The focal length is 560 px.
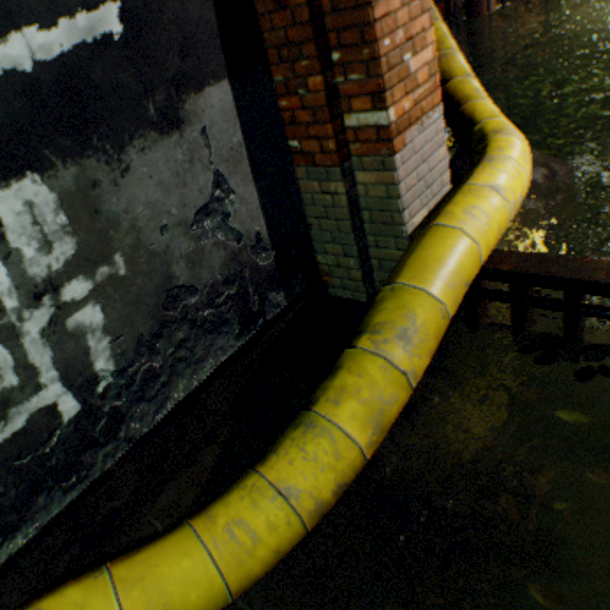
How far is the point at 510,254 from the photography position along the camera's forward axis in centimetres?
389

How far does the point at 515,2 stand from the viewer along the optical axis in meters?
25.6

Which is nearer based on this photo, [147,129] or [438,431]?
[147,129]

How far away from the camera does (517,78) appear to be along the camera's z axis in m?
24.8

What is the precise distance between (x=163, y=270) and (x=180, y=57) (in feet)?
3.75

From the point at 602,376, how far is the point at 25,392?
3.43 metres

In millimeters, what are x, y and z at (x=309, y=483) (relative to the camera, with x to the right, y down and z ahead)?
(-3, 872, 2831)

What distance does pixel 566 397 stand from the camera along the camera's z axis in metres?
3.81

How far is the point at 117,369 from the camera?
2.93 metres

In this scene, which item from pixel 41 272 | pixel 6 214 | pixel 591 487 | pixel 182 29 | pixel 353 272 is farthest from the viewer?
pixel 353 272

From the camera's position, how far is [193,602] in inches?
98.1

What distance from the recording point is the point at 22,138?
7.43ft

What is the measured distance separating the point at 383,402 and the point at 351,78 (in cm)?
184

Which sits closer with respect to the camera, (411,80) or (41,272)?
(41,272)

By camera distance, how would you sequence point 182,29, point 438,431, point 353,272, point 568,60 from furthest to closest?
point 568,60
point 353,272
point 438,431
point 182,29

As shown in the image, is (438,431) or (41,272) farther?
(438,431)

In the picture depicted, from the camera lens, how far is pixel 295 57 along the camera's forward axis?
10.6 feet

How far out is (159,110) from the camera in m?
2.83

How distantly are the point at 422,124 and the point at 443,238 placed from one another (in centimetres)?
75

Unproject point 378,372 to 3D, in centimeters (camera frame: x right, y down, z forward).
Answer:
(36, 35, 311)

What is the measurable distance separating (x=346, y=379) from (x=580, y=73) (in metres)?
26.1

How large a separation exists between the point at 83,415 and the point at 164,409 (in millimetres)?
559

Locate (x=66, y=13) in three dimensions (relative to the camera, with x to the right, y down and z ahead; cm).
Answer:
(-105, -128, 230)
